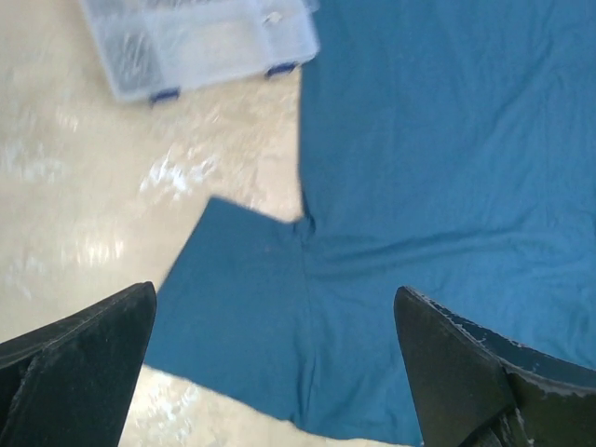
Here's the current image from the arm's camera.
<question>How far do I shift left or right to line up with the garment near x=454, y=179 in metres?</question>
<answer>0.210 m right</answer>
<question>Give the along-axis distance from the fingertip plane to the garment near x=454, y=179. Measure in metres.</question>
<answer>0.299 m</answer>
